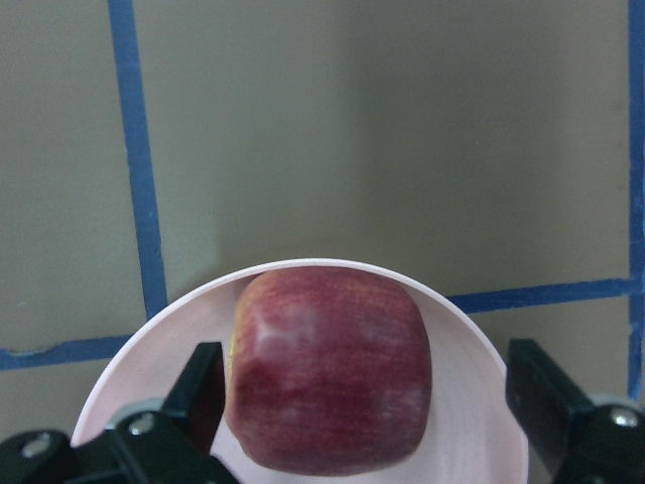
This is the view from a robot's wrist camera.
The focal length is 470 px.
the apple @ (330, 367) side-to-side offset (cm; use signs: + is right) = -1
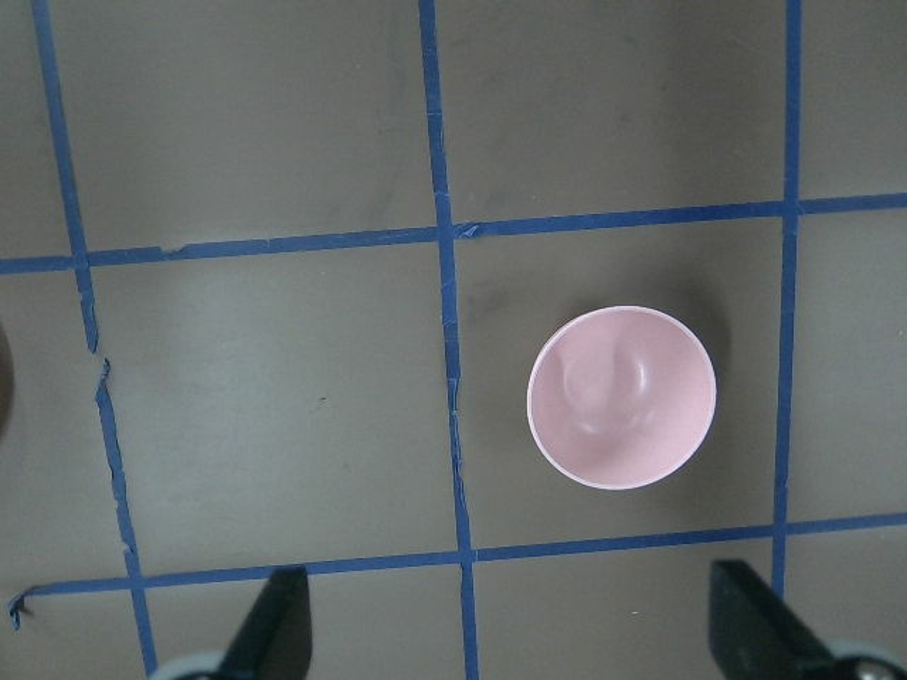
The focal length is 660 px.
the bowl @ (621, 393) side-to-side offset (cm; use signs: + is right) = +10
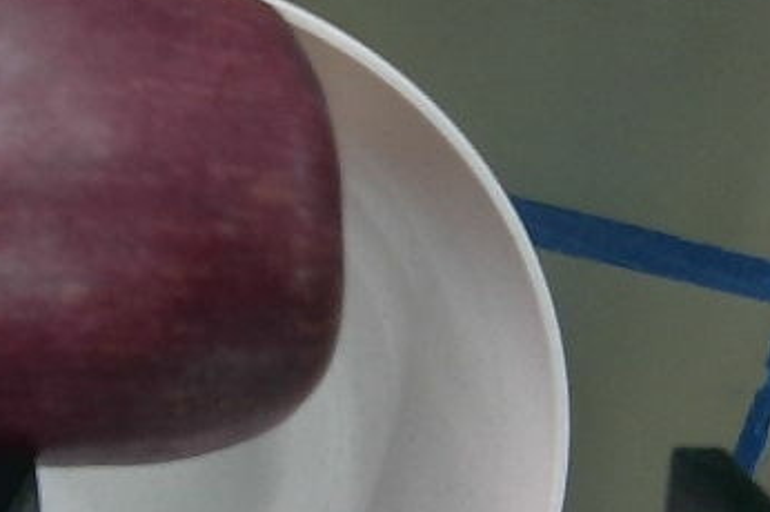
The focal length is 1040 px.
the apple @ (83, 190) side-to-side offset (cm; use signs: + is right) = -4
